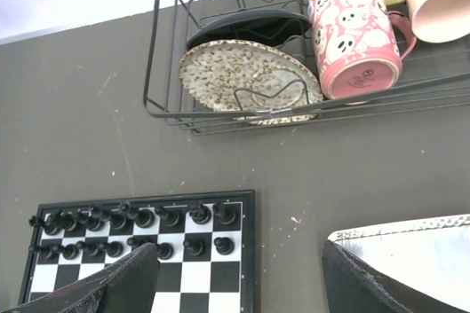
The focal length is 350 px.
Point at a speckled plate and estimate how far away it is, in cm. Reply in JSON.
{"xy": [220, 71], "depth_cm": 39.5}
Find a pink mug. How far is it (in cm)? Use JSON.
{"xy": [357, 52], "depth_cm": 34.3}
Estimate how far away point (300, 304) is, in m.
0.387
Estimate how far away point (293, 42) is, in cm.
49.0
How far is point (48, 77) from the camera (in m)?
0.602
